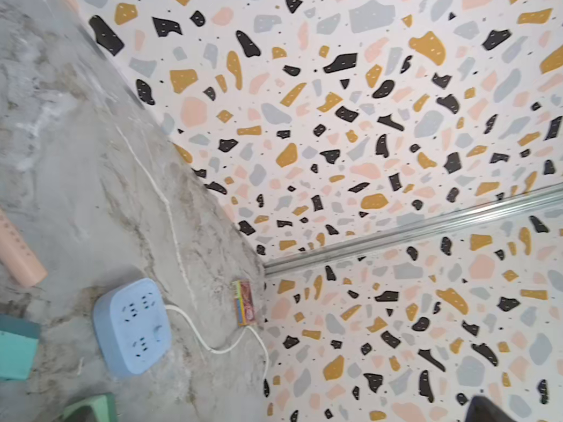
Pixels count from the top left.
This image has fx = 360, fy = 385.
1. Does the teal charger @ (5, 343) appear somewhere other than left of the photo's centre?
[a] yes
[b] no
b
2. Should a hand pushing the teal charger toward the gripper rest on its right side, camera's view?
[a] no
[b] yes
a
